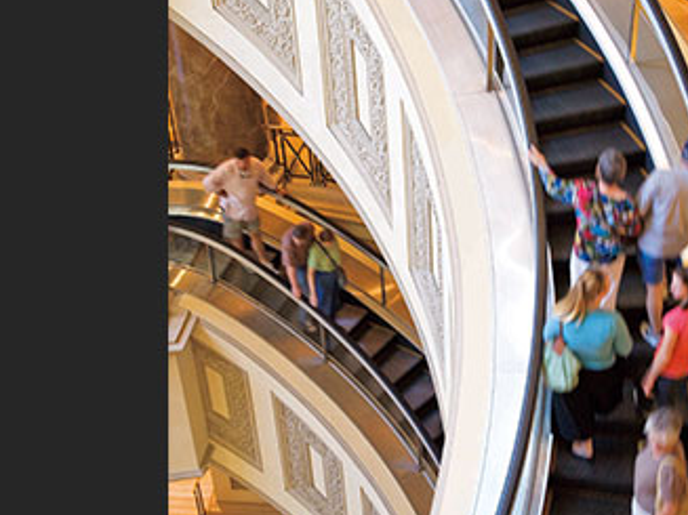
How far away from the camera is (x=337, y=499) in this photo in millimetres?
12941

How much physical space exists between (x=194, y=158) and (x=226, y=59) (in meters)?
5.02

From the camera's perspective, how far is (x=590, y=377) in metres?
4.82

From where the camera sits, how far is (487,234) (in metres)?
5.85

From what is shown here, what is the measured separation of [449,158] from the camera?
6361mm

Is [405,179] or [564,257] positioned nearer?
[564,257]

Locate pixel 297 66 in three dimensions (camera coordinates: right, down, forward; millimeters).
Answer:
(-353, -1465, 9092)

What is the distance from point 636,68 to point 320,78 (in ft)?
10.3

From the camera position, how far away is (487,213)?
590cm

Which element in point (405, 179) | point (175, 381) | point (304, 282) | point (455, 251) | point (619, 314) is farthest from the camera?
point (175, 381)

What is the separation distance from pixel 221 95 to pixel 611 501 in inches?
425

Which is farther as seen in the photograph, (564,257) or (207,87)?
(207,87)

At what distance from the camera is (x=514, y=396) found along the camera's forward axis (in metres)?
5.24

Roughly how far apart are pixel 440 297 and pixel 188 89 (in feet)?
26.1

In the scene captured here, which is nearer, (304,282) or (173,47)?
(304,282)

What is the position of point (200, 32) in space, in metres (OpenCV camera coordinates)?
(-1.21, -1.92, 10.19)

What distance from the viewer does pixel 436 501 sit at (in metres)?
5.45

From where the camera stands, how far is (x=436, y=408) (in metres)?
11.3

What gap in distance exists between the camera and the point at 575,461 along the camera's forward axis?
16.5ft

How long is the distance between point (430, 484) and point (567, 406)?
6.40 m

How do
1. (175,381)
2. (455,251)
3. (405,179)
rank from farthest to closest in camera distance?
(175,381)
(405,179)
(455,251)

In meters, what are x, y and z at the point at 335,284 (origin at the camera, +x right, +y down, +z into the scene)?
(-0.08, 0.26, 11.27)

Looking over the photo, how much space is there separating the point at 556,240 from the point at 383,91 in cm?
230
